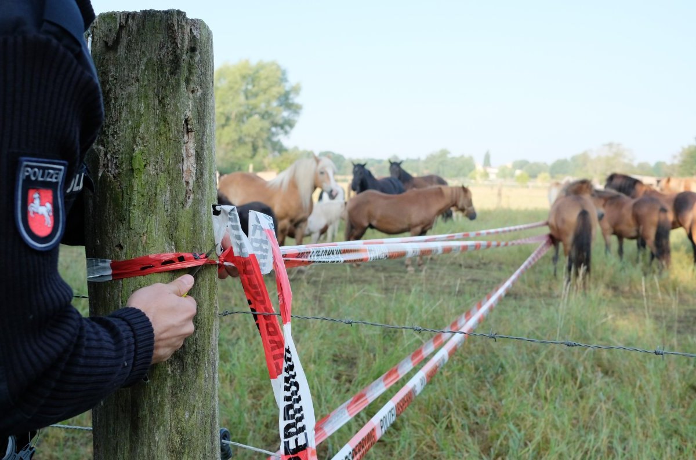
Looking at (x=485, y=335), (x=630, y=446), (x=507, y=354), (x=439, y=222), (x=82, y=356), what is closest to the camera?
(x=82, y=356)

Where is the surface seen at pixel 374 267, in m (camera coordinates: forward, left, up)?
(9.31, -0.46, -0.65)

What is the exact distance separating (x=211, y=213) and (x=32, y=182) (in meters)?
0.59

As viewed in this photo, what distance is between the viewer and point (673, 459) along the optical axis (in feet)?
8.83

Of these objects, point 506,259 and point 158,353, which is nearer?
point 158,353

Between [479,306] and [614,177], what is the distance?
41.6 ft

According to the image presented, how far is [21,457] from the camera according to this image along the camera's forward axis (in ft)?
3.96

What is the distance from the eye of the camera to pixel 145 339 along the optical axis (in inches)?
40.6

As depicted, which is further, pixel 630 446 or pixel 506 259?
pixel 506 259

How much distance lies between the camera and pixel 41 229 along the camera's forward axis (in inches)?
31.4

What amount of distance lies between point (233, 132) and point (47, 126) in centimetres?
5100

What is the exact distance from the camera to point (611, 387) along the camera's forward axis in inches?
133

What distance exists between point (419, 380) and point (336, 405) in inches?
41.4

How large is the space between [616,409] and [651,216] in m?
7.29

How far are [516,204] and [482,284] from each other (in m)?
20.6

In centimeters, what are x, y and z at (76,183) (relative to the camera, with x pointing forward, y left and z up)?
(108, 54, 9)

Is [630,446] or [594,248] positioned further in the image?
[594,248]

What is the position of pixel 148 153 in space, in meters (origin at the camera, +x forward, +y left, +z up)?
(1.24, 0.46, 0.18)

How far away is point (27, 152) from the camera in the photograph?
0.78 meters

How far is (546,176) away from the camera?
6688 centimetres

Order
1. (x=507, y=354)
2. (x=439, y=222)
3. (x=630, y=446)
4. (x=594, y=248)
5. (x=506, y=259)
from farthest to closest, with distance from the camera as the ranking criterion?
(x=439, y=222)
(x=594, y=248)
(x=506, y=259)
(x=507, y=354)
(x=630, y=446)

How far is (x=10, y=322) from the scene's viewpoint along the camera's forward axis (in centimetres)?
79

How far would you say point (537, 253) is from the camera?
7402 millimetres
